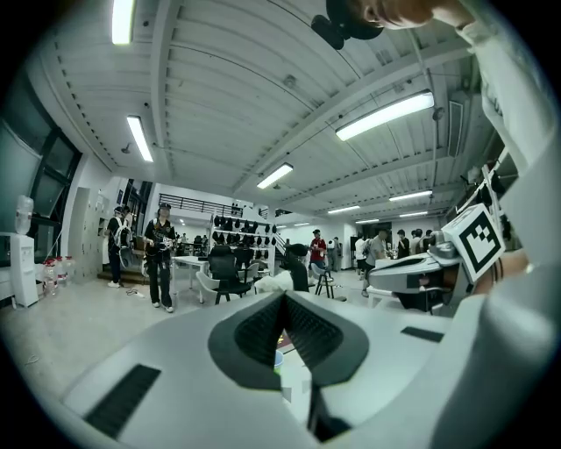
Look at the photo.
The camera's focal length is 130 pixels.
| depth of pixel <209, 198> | 468.0 centimetres |
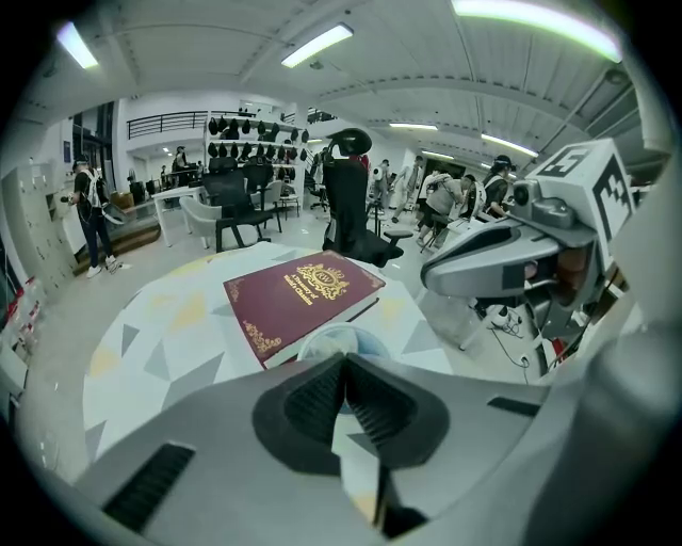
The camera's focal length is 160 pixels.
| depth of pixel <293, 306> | 20.3 centimetres |
